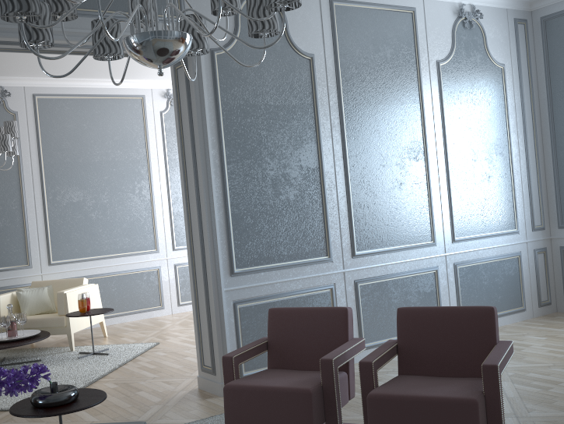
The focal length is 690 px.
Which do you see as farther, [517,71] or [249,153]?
[517,71]

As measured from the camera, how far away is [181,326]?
7.11 meters

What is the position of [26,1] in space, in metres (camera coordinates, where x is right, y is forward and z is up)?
(-0.75, 2.00, 0.62)

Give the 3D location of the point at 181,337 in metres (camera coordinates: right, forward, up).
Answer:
(-0.95, 6.48, -1.19)

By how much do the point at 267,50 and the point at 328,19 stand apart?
0.60 metres

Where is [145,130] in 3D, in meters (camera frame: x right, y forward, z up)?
(-1.60, 7.98, 0.95)

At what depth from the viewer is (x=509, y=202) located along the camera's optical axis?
5.93 meters

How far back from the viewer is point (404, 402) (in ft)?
9.07

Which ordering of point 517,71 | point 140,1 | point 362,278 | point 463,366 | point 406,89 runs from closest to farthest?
point 140,1 → point 463,366 → point 362,278 → point 406,89 → point 517,71

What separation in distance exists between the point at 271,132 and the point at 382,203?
42.2 inches

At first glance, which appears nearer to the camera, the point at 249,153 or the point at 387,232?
the point at 249,153

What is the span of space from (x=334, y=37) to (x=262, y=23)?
99.6 inches

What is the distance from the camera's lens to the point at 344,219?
4.90m

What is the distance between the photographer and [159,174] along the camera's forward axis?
26.5 ft

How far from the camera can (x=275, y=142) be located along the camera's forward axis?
4.60 metres

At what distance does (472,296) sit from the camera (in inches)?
221

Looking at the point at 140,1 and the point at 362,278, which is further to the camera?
the point at 362,278

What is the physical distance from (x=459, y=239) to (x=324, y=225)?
4.38 ft

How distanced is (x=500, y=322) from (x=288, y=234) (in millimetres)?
2251

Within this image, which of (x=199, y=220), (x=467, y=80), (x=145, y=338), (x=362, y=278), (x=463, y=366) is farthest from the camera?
(x=145, y=338)

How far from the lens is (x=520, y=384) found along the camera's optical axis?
13.3 ft

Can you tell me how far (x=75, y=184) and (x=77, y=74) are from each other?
1.18 metres

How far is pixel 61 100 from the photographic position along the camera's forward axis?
293 inches
